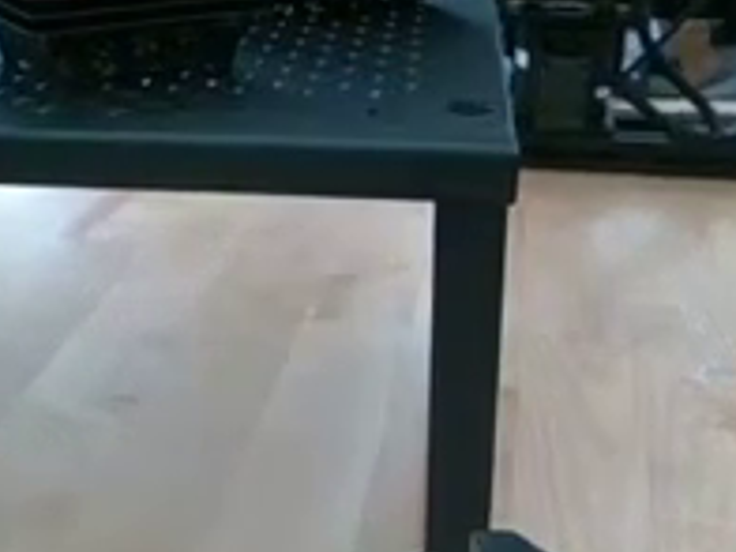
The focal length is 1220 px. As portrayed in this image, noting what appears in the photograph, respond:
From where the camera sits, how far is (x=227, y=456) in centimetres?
44.5

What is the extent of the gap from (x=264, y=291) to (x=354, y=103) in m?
0.308

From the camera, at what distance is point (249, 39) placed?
0.338 meters

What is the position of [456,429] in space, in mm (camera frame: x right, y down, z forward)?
(19, 35, 273)

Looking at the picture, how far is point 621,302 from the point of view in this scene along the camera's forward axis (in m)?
0.574

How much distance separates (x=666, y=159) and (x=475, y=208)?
529 millimetres

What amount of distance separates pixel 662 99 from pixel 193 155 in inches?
24.21

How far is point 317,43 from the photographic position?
0.338 metres

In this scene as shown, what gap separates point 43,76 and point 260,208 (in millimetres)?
392

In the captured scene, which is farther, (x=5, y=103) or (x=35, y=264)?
(x=35, y=264)

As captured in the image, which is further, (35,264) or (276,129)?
(35,264)

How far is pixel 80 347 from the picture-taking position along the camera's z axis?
0.526m

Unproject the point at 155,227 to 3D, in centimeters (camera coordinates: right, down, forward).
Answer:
(-11.5, -2.6, 65.6)

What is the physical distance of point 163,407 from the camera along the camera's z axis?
478 millimetres

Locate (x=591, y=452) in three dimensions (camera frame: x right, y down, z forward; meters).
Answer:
(0.082, 0.066, 0.449)

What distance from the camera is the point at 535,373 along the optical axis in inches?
19.99

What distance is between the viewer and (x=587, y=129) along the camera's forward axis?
76.2 centimetres

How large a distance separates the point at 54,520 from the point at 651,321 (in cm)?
28.6

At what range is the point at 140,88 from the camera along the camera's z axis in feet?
0.944

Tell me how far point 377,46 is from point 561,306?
261 mm
